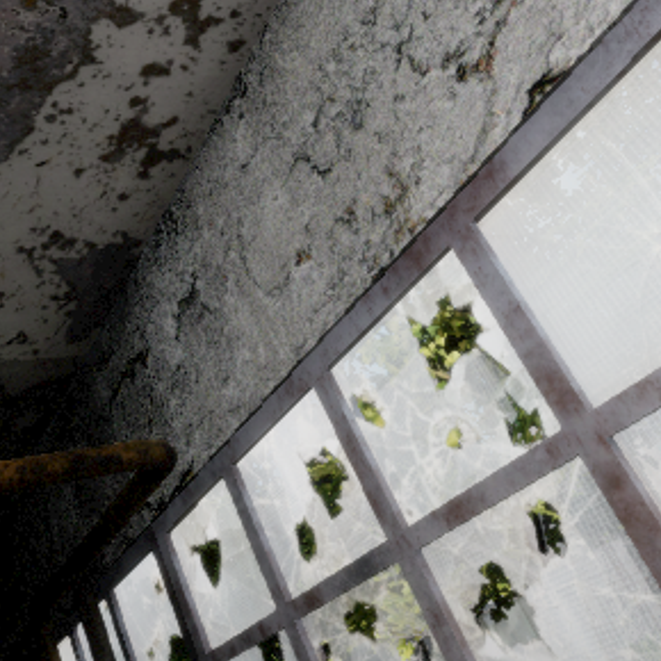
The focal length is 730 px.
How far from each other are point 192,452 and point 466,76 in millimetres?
3345

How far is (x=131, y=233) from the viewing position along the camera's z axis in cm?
568

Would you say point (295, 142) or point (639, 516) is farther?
point (295, 142)

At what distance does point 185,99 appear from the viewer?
481 centimetres

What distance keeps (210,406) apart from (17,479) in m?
2.67

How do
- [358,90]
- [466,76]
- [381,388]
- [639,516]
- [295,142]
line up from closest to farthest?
1. [639,516]
2. [466,76]
3. [358,90]
4. [295,142]
5. [381,388]

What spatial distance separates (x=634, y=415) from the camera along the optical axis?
3064 millimetres

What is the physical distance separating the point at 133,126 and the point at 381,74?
1.77 m

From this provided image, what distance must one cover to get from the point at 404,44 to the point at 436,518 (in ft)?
7.93

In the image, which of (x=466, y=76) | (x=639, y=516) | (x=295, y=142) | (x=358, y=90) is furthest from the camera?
(x=295, y=142)

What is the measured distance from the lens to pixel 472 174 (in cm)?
356

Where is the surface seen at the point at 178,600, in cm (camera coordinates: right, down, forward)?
(-129, 229, 589)

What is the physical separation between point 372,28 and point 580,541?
116 ft

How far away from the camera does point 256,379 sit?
4868 millimetres

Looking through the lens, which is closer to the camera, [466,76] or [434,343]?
[466,76]

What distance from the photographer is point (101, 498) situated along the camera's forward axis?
22.4 feet

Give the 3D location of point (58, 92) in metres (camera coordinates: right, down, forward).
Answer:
(-1.62, -1.40, 4.30)

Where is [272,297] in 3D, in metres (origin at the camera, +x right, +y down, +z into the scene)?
(-0.39, -0.20, 4.70)

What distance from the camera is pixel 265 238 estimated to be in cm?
472

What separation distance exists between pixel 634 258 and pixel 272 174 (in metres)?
6.89

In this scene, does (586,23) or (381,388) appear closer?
(586,23)

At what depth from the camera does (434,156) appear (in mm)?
3712

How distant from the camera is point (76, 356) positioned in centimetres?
681
